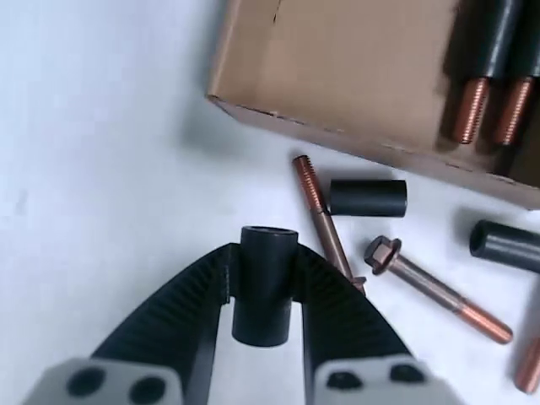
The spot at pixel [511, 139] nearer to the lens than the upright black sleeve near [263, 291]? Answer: no
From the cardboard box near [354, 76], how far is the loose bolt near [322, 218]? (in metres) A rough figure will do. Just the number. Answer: 0.07
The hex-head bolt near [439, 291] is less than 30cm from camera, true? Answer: yes
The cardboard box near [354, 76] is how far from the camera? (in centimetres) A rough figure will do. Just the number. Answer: 19
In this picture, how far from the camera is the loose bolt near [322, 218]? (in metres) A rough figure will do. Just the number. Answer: 0.19
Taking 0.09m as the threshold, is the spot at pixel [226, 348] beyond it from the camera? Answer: yes
